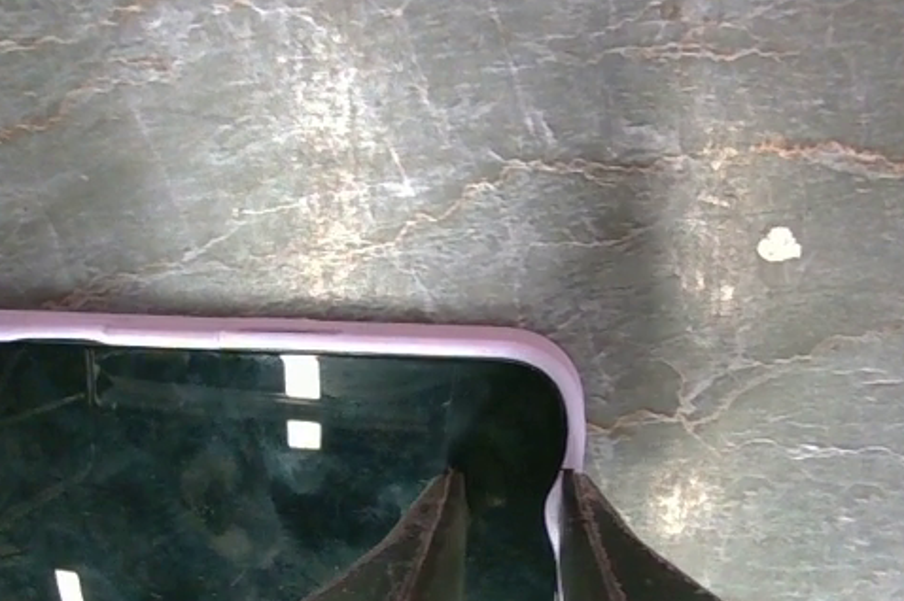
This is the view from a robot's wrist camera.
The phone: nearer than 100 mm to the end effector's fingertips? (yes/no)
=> yes
